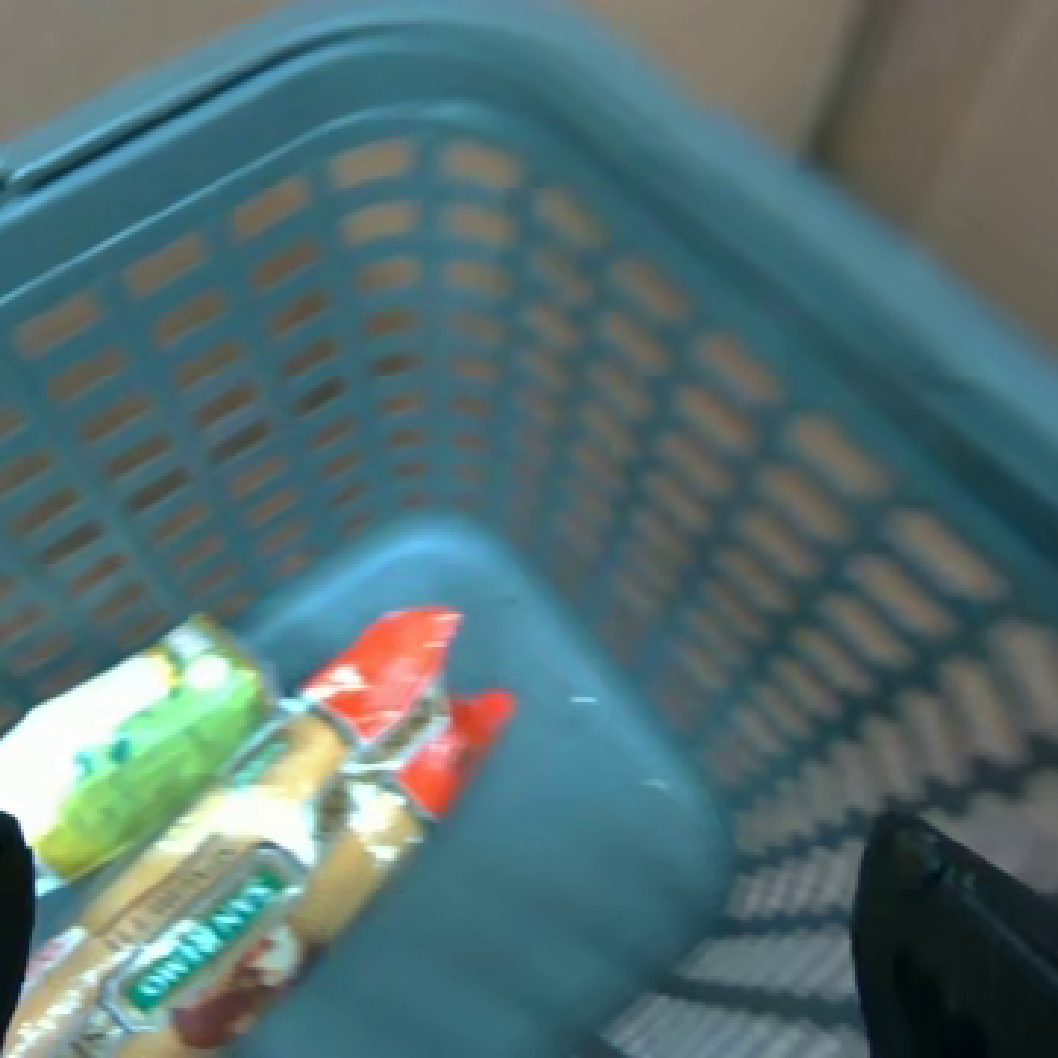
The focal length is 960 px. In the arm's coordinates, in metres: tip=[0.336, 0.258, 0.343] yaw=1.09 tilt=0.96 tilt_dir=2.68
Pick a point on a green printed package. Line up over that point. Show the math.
Green printed package: pixel (107, 762)
Spot straight below the gripper: (439, 1010)
Offset right in the image: about -0.131 m
Offset up in the image: about 0.085 m
Image right, in the arm's axes = (cos(yaw), sin(yaw)) = (cos(1.09), sin(1.09)) = (0.462, 0.887)
Image up, in the arm's axes = (-sin(yaw), cos(yaw)) = (-0.887, 0.462)
Move = offset right * image right + offset up * image up = -0.131 * (0.462, 0.887) + 0.085 * (-0.887, 0.462) = (-0.136, -0.077) m
New position = tip + move = (0.336, 0.258) + (-0.136, -0.077) = (0.200, 0.181) m
Distance to move = sqrt((-0.136)^2 + (-0.077)^2) = 0.156 m
Lined up before moving (within 0.02 m)? 0.156 >= 0.02, so no
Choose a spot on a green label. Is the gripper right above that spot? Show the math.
Green label: pixel (204, 936)
Spot straight below the gripper: (439, 1010)
Offset right in the image: about -0.087 m
Offset up in the image: about 0.021 m
Image right, in the arm's axes = (cos(yaw), sin(yaw)) = (cos(1.09), sin(1.09)) = (0.462, 0.887)
Image up, in the arm's axes = (-sin(yaw), cos(yaw)) = (-0.887, 0.462)
Move = offset right * image right + offset up * image up = -0.087 * (0.462, 0.887) + 0.021 * (-0.887, 0.462) = (-0.059, -0.067) m
New position = tip + move = (0.336, 0.258) + (-0.059, -0.067) = (0.277, 0.191) m
Distance to move = sqrt((-0.059)^2 + (-0.067)^2) = 0.089 m
Lined up (within 0.02 m)? 0.089 >= 0.02, so no
